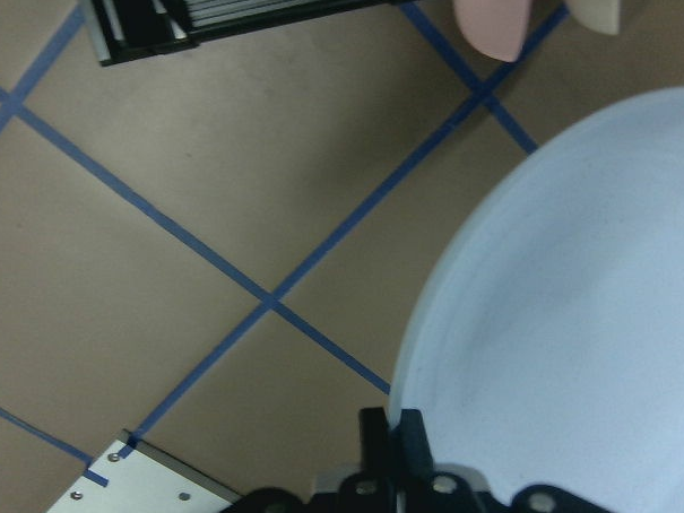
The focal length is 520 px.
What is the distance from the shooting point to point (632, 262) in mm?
189

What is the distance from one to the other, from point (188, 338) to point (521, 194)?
362 millimetres

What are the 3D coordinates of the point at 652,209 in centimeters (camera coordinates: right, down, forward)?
(11.0, -1.7, 18.3)

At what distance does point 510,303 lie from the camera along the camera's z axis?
0.598ft

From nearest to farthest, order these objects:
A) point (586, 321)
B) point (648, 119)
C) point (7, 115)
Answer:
1. point (648, 119)
2. point (586, 321)
3. point (7, 115)

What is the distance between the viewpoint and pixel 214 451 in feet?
1.682

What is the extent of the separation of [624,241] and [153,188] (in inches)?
12.95

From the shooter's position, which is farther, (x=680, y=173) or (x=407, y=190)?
(x=407, y=190)

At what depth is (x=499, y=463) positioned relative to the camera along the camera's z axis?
0.192 m

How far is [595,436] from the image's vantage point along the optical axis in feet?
0.656

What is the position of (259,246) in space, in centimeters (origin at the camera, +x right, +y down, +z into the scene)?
(-6.7, -0.8, 42.9)

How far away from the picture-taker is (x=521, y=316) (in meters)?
0.185

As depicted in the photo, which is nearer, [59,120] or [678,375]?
[678,375]

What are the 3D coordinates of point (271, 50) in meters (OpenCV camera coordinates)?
(-0.049, -0.145, 0.368)

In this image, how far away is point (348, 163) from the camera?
1.336 ft

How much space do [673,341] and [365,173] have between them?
0.258 m

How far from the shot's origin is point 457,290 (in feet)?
0.554

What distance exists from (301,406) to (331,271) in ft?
0.473

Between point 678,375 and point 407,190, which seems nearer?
point 678,375

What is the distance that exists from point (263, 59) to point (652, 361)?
11.92 inches

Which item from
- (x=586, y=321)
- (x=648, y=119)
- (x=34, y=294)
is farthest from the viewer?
(x=34, y=294)

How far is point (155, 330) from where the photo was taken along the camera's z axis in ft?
1.481

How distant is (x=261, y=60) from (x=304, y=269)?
6.60 inches
